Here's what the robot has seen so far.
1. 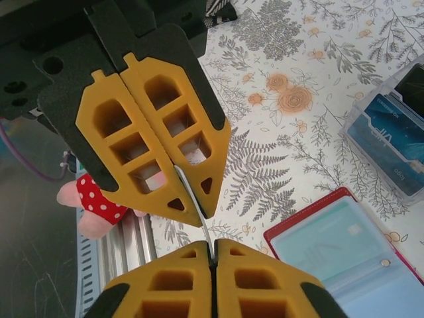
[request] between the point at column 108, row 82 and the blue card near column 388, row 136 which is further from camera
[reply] blue card near column 388, row 136
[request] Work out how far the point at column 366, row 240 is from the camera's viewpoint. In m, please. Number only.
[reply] 0.248
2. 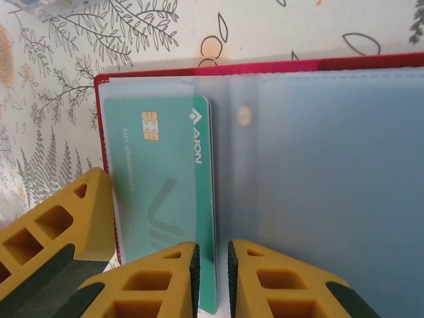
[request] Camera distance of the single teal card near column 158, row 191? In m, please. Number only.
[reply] 0.108
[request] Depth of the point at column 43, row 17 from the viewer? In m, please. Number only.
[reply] 0.150
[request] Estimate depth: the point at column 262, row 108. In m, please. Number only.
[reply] 0.081
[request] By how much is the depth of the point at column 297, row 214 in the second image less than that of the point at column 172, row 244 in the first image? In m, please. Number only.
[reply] 0.263
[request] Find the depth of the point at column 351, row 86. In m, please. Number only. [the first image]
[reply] 0.328
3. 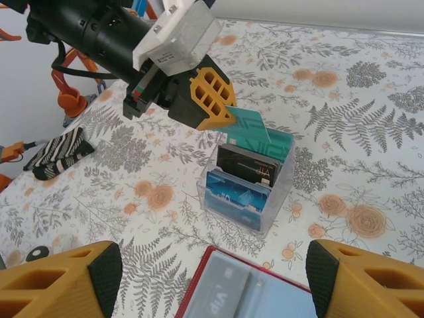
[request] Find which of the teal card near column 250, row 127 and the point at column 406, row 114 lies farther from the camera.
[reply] point at column 406, row 114
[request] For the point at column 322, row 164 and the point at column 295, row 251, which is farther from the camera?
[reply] point at column 322, row 164
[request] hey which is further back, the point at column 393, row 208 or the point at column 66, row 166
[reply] point at column 66, row 166
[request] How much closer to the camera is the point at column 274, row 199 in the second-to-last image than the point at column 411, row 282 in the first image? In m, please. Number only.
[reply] 0.142
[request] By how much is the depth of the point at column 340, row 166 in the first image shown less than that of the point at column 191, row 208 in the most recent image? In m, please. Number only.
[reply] 0.098
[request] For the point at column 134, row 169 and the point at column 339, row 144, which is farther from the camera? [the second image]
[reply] point at column 134, row 169
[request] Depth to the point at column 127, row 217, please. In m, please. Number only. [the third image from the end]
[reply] 0.391
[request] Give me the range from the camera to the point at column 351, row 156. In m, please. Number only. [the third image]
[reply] 0.355
